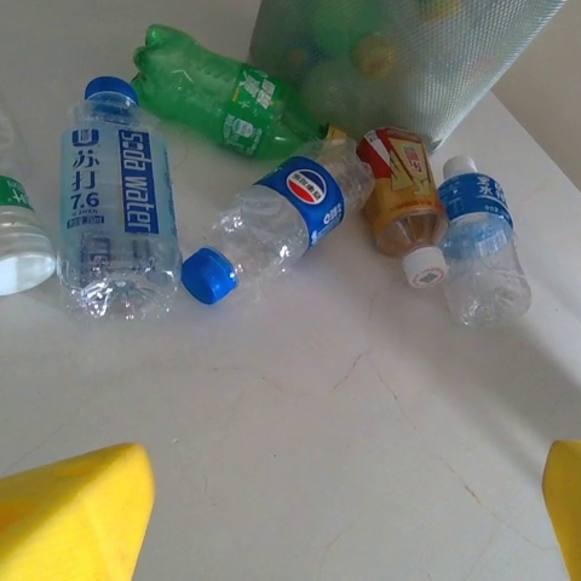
Along the tool's pointing axis, how far past the tip is the blue-labelled bottle at pixel (x=119, y=253)?
(A) 3.6 inches
(B) 5.5 inches
(B) 5.5 inches
How should the TCP move, along its own three axes, to reach the green bottle at pixel (x=246, y=109)?
(A) right by 2.7 inches / down by 1.6 inches / forward by 11.3 inches
(B) left by 2.7 inches / up by 1.6 inches / forward by 11.3 inches
(C) left by 2.7 inches / down by 1.6 inches / forward by 11.3 inches
(D) right by 2.7 inches / up by 1.6 inches / forward by 11.3 inches
(B) left by 2.7 inches / up by 1.6 inches / forward by 11.3 inches
Where is the blue-labelled bottle at pixel (x=119, y=253) left-right relative to the gripper fingers, and how far?
(A) right by 4.2 inches
(B) left by 4.2 inches
(B) left by 4.2 inches
